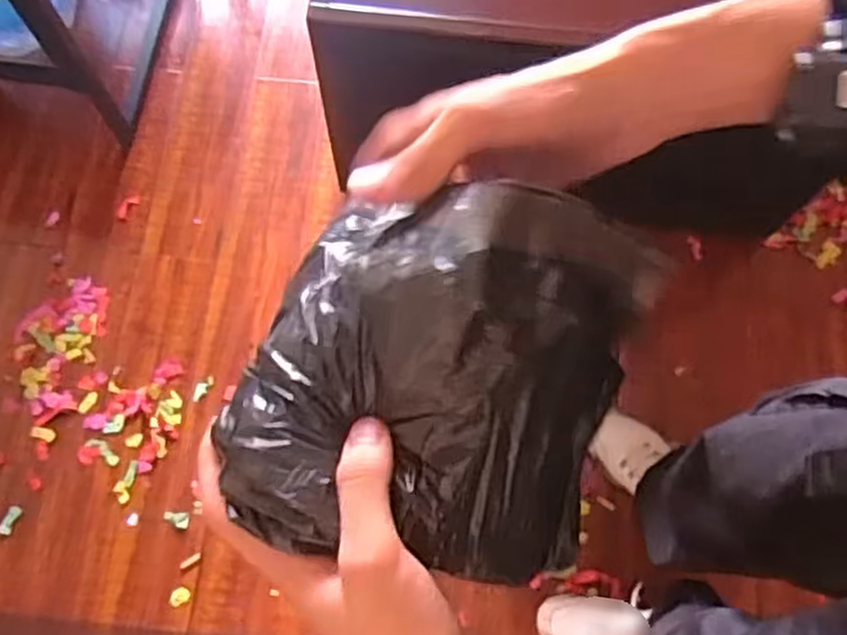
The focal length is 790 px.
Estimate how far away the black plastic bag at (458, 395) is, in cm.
31.8
